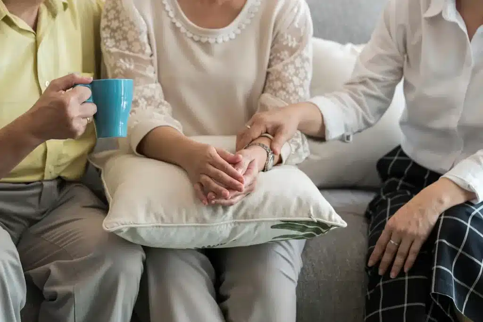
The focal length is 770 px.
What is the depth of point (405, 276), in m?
1.427
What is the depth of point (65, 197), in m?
1.573
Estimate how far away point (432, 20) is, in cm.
156.9
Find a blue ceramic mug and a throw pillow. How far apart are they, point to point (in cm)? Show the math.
Blue ceramic mug: pixel (111, 106), depth ≈ 134.7 cm
Throw pillow: pixel (197, 225), depth ≈ 135.3 cm
Difference in the image plane ≈ 25.9 cm
Depth difference = 135.3 - 134.7 = 0.6 cm
Straight-line distance = √(difference in the image plane² + depth difference²) = √(25.9² + 0.6²) = 25.9 cm
